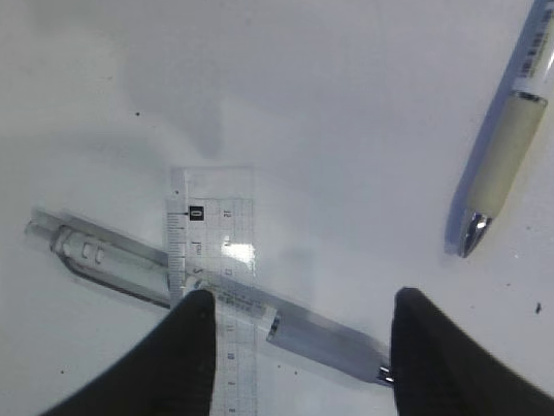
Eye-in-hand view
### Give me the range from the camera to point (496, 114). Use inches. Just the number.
6.5

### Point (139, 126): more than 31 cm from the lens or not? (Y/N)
N.

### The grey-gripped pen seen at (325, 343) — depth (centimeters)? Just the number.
17.8

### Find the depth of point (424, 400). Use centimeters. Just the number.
9.6

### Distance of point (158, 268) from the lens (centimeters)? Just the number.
18.3

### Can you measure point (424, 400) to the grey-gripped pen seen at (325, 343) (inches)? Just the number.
3.3

